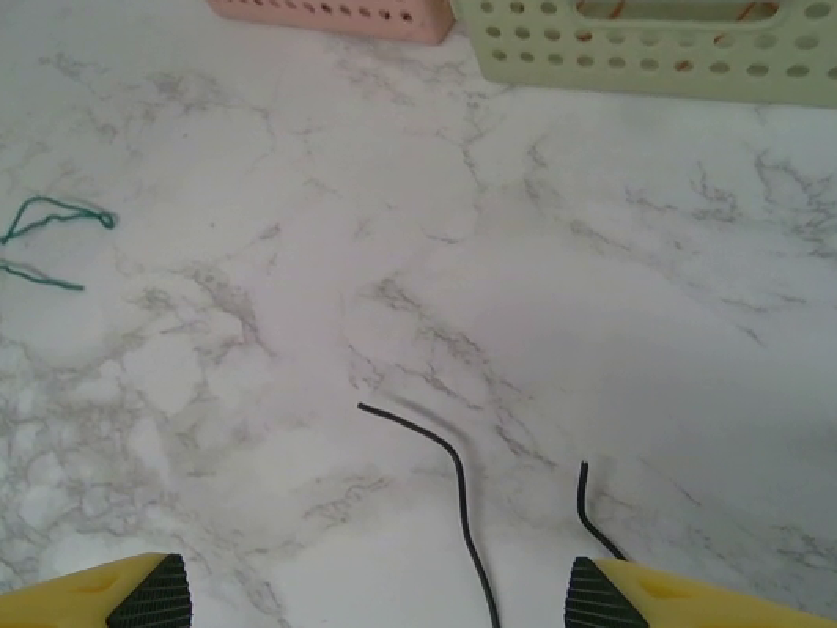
Input: A card covers exactly one half of the image, right or left. Which half must it be if the part of the pale green basket at pixel (809, 52) is hidden?
Output: right
Input: If this photo were placed immediately to the left of another photo, would the pale green basket at pixel (809, 52) be closer to the join than to this photo's outer edge?
Output: yes
